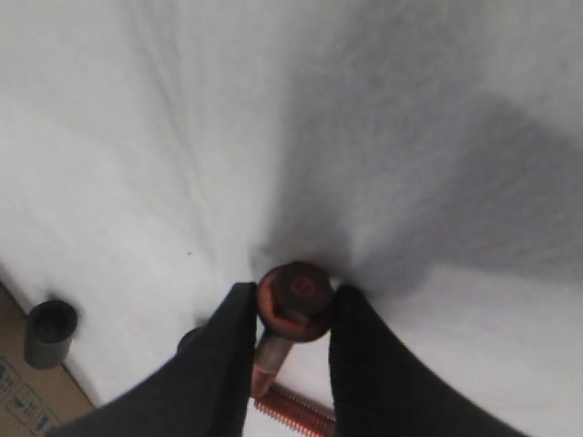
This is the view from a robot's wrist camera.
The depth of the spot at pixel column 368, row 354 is 3.6 inches.
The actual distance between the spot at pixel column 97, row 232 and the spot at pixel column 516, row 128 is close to 4.7 inches.
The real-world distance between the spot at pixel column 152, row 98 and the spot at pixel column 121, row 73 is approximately 0.3 inches.
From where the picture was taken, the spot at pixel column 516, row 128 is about 3.0 inches away.
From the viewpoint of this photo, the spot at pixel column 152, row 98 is 4.0 inches away.
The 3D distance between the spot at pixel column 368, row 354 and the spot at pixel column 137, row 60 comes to 3.1 inches.
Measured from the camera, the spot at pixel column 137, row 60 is 3.8 inches away.
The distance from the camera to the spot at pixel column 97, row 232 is 5.5 inches.
